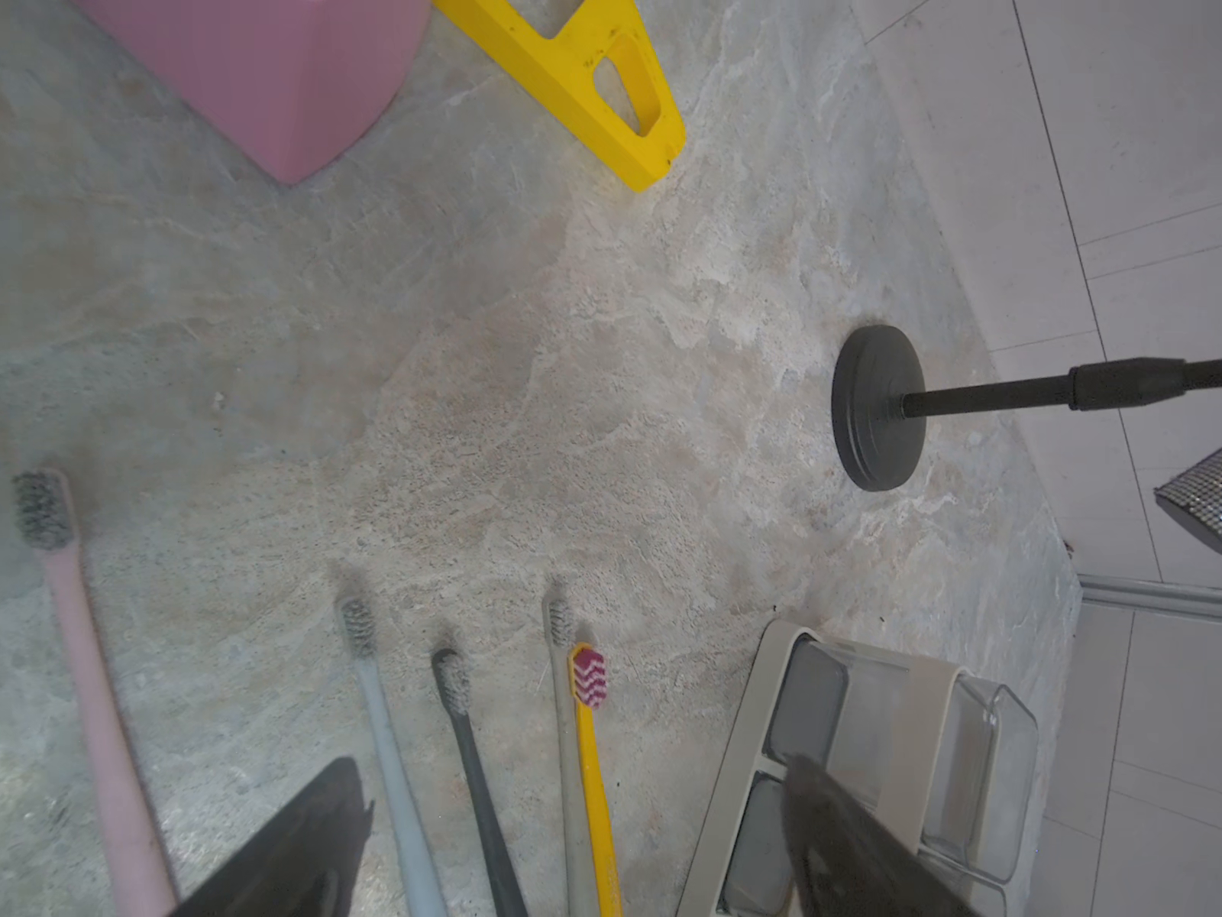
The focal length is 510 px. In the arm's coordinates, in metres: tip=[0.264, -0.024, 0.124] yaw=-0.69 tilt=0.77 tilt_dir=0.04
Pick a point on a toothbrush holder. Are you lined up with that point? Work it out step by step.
Toothbrush holder: at (740, 746)
Spot straight below the gripper: (395, 634)
Offset right in the picture ≈ 0.184 m
Offset up in the picture ≈ -0.085 m
Picture right, in the arm's axes = (cos(yaw), sin(yaw)) = (cos(-0.69), sin(-0.69)) = (0.771, -0.637)
Picture up, in the arm's axes = (-sin(yaw), cos(yaw)) = (0.637, 0.771)
Move = offset right · picture right + offset up · picture up = 0.184 · (0.771, -0.637) + (-0.085) · (0.637, 0.771) = (0.088, -0.183) m
New position = tip + move = (0.264, -0.024) + (0.088, -0.183) = (0.352, -0.207) m
Length of the move = √(0.088² + (-0.183)²) = 0.203 m
Lined up (within 0.02 m)? 0.203 ≥ 0.02, so no
